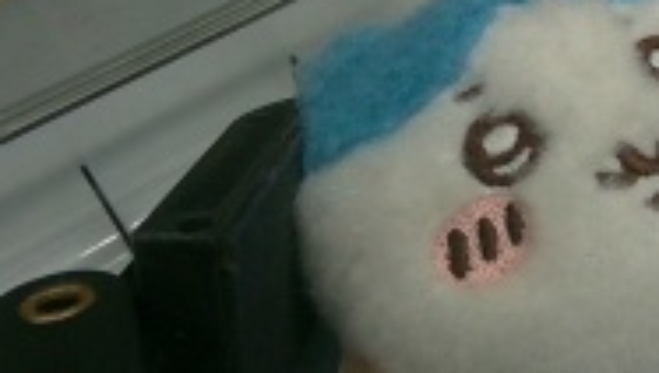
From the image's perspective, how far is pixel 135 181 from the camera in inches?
8.62

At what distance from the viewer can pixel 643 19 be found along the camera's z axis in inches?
2.63

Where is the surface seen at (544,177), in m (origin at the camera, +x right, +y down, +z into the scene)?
(0.018, -0.001, 0.064)

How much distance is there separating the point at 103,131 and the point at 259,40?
0.146 feet

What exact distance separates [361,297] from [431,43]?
2.5cm

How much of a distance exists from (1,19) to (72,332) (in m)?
0.23

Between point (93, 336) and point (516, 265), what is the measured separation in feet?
0.11

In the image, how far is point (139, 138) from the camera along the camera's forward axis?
0.696ft

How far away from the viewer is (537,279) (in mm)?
63

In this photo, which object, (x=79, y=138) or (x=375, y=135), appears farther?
(x=79, y=138)

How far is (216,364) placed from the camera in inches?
2.85

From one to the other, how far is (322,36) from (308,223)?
14.8 cm

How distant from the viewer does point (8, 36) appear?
267mm

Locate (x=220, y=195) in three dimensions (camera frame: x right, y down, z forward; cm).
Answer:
(-1.0, 0.1, 7.5)

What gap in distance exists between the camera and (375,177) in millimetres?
72

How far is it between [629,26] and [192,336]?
0.05m

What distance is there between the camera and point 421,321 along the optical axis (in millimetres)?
67

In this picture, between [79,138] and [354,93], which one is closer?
[354,93]

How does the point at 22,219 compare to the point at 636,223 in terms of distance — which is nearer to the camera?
the point at 636,223

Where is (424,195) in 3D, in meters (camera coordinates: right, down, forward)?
(0.009, 0.001, 0.068)

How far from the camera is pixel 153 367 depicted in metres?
0.07
